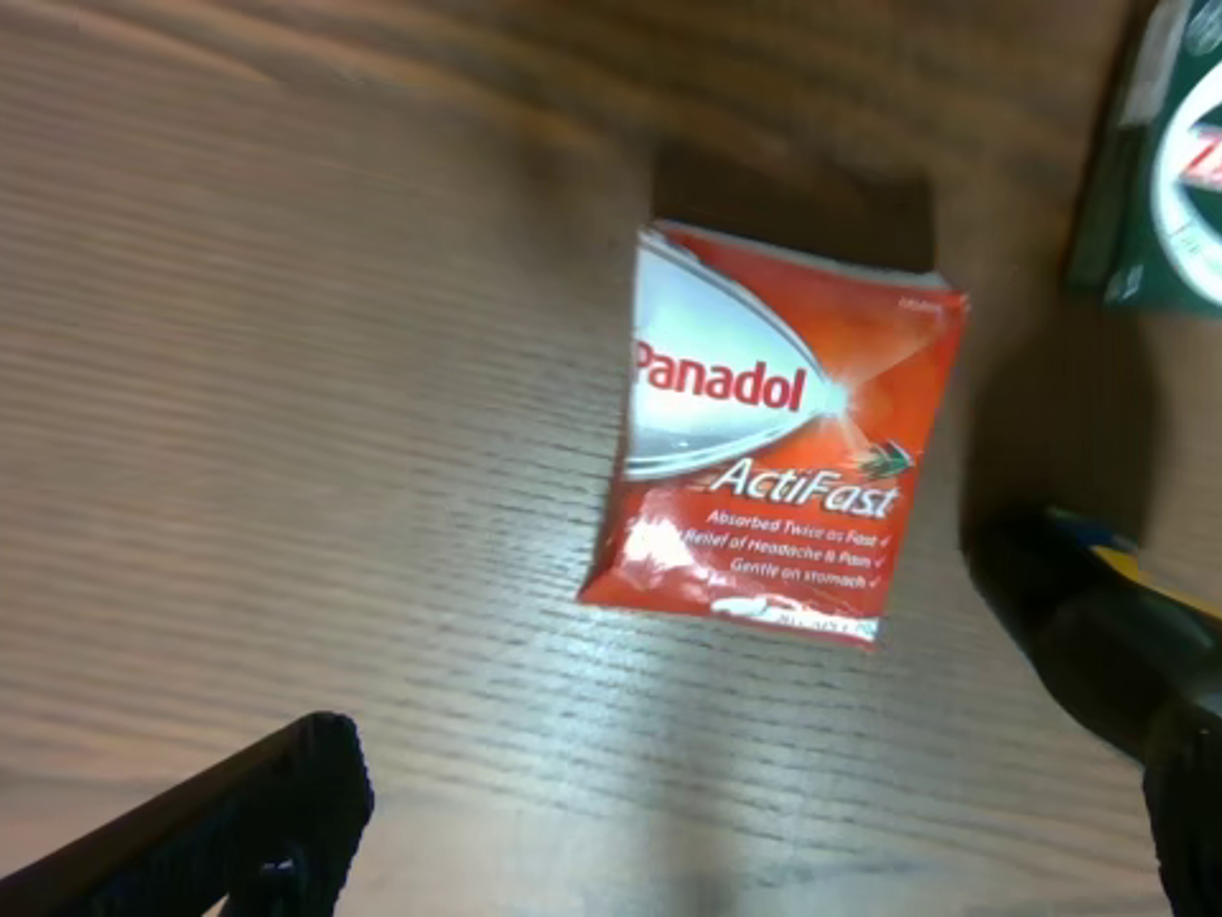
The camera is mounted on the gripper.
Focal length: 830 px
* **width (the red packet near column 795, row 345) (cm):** 6.4
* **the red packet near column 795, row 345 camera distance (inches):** 6.8
